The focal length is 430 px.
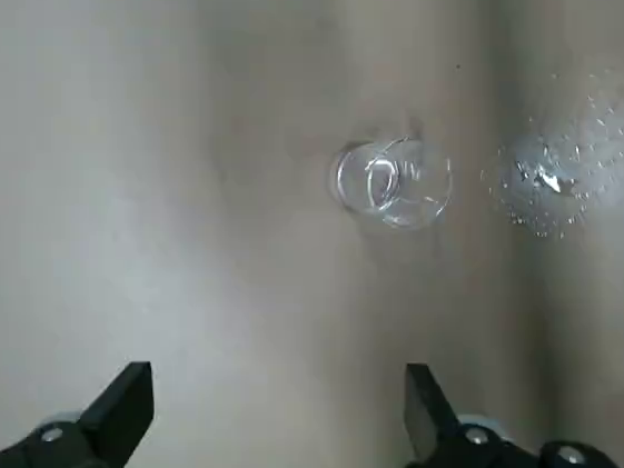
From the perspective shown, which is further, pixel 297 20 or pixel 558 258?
pixel 558 258

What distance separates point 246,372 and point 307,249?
0.580 feet

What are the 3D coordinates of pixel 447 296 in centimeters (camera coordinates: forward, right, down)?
(60.9, 19.0, 8.7)

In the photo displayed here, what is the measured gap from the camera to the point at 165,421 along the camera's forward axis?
0.54m

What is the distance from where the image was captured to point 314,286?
55.5 centimetres

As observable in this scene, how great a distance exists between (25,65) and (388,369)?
22.38 inches

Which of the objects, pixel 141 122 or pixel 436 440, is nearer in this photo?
pixel 436 440

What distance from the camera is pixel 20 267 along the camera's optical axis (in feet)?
1.52

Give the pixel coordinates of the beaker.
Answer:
(393,182)

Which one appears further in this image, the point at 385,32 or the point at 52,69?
the point at 385,32

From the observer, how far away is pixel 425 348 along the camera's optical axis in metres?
0.61

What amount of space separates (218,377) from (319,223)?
232mm

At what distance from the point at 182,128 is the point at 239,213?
0.12 metres

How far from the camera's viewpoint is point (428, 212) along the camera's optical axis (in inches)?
22.81

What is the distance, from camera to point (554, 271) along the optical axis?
65.0cm

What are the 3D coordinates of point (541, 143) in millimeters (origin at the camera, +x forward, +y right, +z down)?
(606, 322, -127)

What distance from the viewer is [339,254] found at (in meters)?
0.56

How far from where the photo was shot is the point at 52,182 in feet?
1.50
